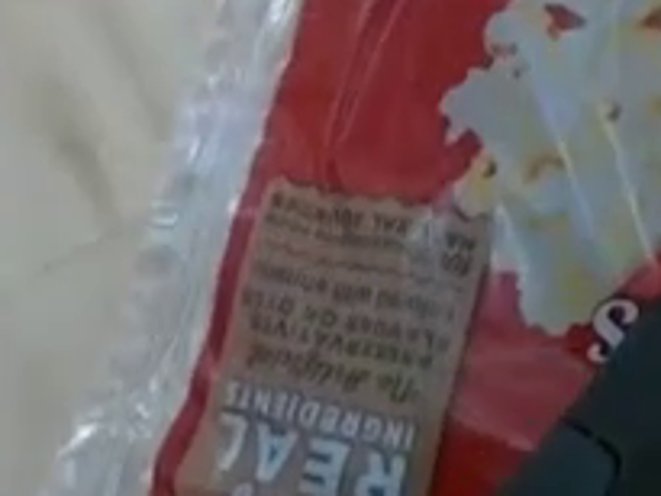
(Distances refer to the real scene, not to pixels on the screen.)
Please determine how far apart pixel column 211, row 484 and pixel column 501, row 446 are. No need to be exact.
26 mm
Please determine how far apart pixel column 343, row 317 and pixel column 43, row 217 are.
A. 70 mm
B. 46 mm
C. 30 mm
C. 30 mm
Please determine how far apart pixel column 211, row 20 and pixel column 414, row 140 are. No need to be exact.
24 mm
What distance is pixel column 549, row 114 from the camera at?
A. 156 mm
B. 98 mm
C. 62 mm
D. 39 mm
B. 98 mm
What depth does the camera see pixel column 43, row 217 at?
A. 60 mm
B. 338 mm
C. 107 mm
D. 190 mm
C. 107 mm
